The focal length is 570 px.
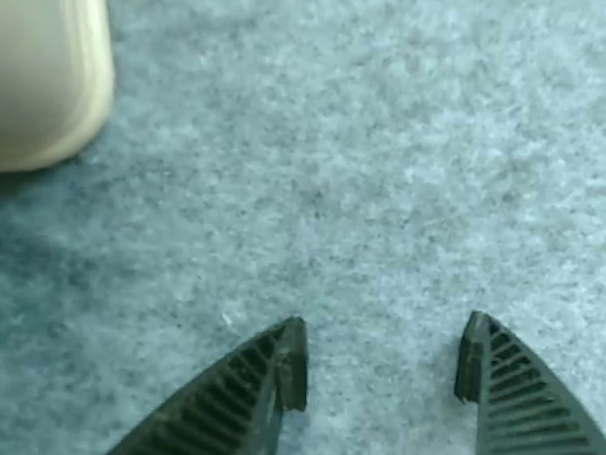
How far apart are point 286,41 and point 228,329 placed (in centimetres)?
6.5

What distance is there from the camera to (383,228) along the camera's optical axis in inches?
4.99

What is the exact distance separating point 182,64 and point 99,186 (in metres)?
0.032

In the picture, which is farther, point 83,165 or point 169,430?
point 83,165

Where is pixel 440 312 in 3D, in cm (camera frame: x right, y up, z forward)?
(3.1, -1.9, 12.6)

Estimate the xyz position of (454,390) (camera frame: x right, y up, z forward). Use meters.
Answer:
(0.033, -0.036, 0.125)

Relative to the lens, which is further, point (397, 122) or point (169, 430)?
point (397, 122)

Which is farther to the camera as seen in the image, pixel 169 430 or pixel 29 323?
pixel 29 323

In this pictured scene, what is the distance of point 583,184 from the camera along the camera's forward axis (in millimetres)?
127

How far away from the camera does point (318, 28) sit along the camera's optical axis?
0.128 meters

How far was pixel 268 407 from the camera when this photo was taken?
0.316 feet

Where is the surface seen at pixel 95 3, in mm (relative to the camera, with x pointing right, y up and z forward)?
(-43, 46, 123)

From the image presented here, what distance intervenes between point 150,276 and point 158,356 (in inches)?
0.67

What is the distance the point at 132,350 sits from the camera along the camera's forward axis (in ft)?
0.413

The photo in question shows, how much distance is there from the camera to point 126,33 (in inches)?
5.01

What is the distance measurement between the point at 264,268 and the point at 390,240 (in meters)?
0.028

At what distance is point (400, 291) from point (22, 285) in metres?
0.080

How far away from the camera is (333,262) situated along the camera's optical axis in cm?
12.7

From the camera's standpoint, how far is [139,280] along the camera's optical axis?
0.126m

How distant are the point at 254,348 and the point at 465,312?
0.161 feet

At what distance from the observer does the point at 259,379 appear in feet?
0.332
